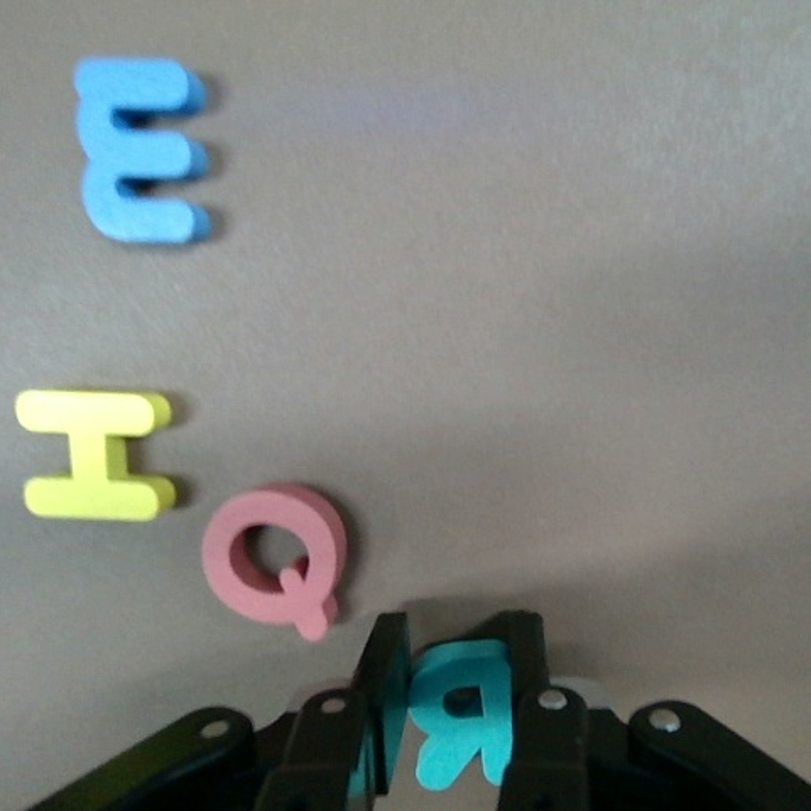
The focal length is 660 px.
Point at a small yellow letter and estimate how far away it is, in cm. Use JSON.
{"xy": [98, 489], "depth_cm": 14.7}
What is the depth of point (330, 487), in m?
0.15
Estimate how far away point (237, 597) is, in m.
0.15
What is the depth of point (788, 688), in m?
0.16
